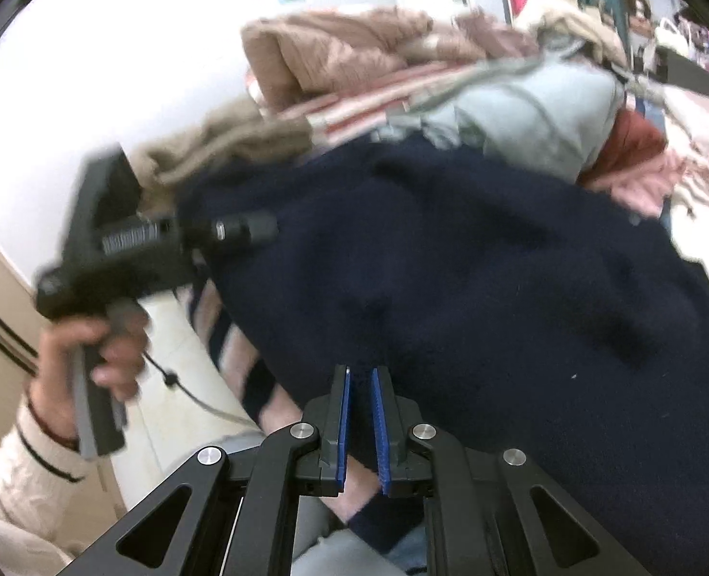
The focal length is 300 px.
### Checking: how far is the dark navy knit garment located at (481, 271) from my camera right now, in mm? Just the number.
145

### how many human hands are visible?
one

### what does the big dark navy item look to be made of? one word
fabric

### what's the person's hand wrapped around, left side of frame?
the handle of a black gripper device

